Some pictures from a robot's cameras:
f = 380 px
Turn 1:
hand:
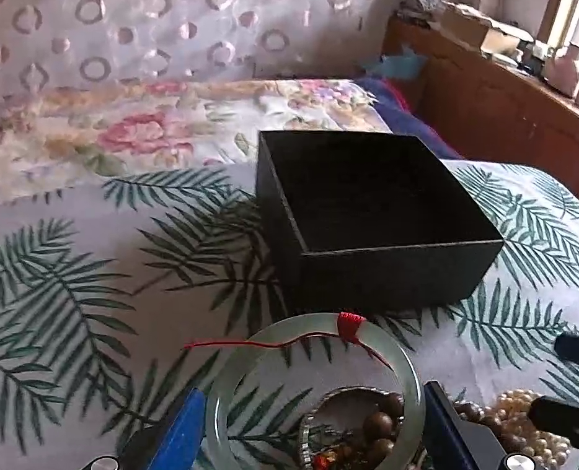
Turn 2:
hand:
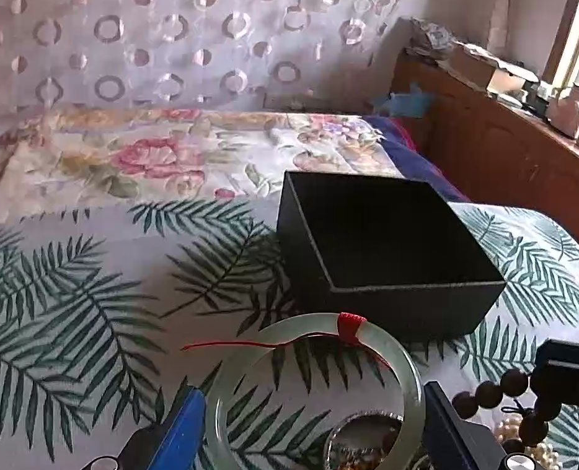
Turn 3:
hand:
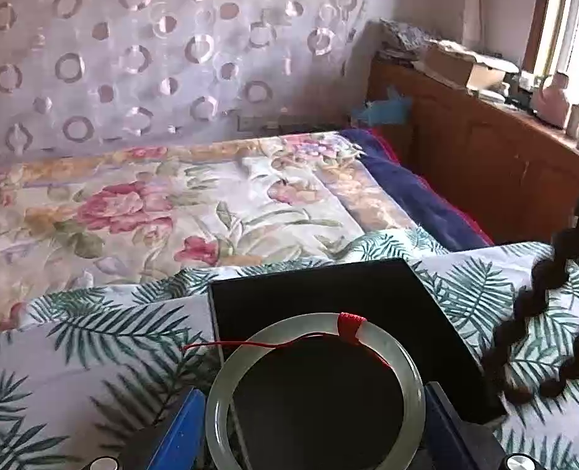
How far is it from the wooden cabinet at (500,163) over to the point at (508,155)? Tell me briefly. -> They're about 0.06 m apart.
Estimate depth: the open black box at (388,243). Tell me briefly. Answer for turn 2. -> 0.31 m, roughly.
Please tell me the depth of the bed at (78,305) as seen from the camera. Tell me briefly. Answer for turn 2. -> Estimated at 0.23 m.
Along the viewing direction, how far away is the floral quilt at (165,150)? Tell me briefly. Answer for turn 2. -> Depth: 1.05 m.
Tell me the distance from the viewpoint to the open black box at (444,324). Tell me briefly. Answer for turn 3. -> I'd say 0.20 m.
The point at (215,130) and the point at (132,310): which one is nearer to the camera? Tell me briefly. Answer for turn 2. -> The closer one is the point at (132,310).
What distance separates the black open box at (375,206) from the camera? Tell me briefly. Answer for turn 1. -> Approximately 0.29 m.
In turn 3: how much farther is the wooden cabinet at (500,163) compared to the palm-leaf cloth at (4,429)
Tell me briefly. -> About 1.19 m further away.
